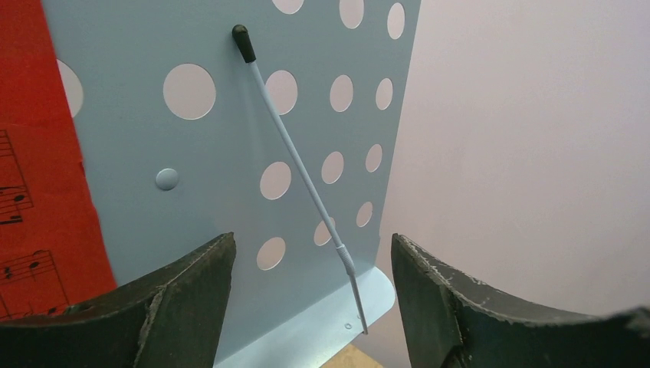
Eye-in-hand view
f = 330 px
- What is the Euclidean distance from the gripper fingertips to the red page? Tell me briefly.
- The gap from the gripper tips to the red page is around 9.1 centimeters.
